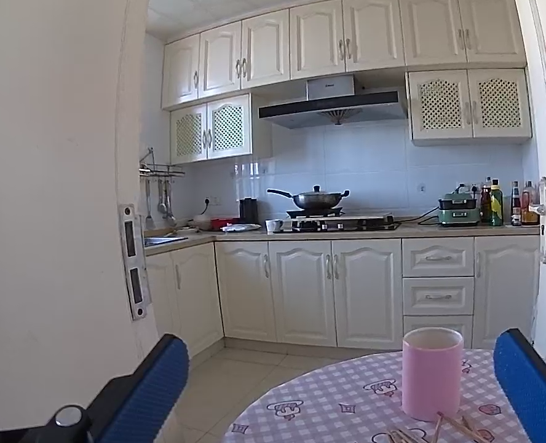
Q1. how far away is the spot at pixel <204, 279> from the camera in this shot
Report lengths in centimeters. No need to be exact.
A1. Roughly 236 cm.

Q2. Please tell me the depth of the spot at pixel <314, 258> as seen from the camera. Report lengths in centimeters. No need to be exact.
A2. Roughly 219 cm.

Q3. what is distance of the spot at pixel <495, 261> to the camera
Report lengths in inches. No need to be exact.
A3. Roughly 69 in.

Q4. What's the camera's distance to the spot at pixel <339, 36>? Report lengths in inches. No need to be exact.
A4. Roughly 86 in.

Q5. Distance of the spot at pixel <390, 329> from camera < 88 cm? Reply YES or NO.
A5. NO.

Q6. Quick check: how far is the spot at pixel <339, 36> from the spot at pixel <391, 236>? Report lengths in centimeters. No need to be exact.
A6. Roughly 129 cm.

